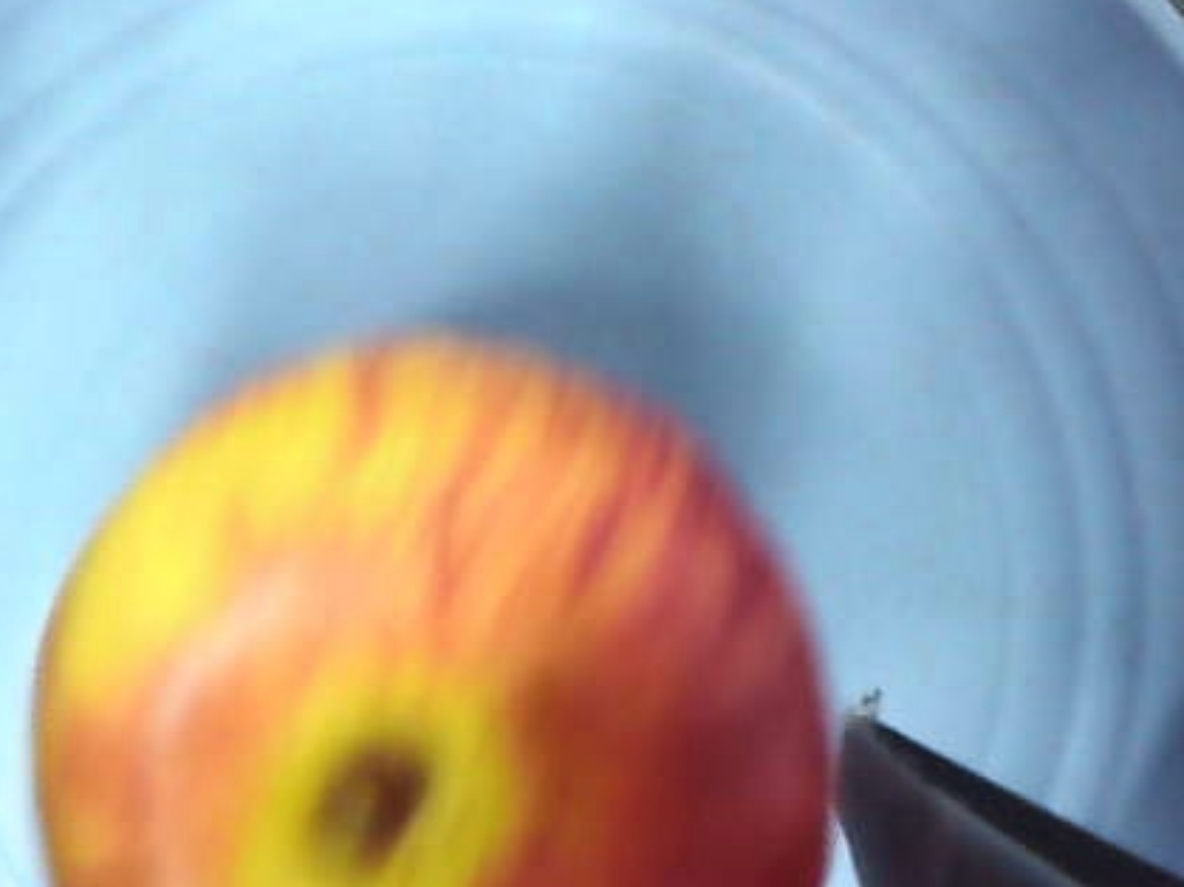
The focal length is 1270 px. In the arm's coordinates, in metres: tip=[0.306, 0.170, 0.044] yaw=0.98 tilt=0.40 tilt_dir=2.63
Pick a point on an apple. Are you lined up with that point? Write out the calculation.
Apple: pixel (433, 738)
Going straight down, the gripper lands at: (414, 747)
Gap right in the image ≈ 0.002 m
Gap up in the image ≈ 0.005 m
Image right, in the arm's axes = (cos(yaw), sin(yaw)) = (cos(0.98), sin(0.98)) = (0.557, 0.830)
Image up, in the arm's axes = (-sin(yaw), cos(yaw)) = (-0.830, 0.557)
Move = gap right × image right + gap up × image up = 0.002 × (0.557, 0.830) + 0.005 × (-0.830, 0.557) = (-0.003, 0.004) m
Target = tip + move = (0.306, 0.170) + (-0.003, 0.004) = (0.303, 0.174) m
Length of the move = √((-0.003)² + 0.004²) = 0.005 m
Lined up (within 0.02 m)? 0.005 < 0.02, so yes
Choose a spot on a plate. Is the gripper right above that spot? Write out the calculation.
Plate: pixel (422, 83)
Going straight down, the gripper lands at: (414, 747)
Gap right in the image ≈ -0.002 m
Gap up in the image ≈ 0.080 m
Image right, in the arm's axes = (cos(yaw), sin(yaw)) = (cos(0.98), sin(0.98)) = (0.557, 0.830)
Image up, in the arm's axes = (-sin(yaw), cos(yaw)) = (-0.830, 0.557)
Move = gap right × image right + gap up × image up = -0.002 × (0.557, 0.830) + 0.080 × (-0.830, 0.557) = (-0.068, 0.043) m
Target = tip + move = (0.306, 0.170) + (-0.068, 0.043) = (0.238, 0.213) m
Length of the move = √((-0.068)² + 0.043²) = 0.080 m
Lined up (within 0.02 m)? 0.080 ≥ 0.02, so no
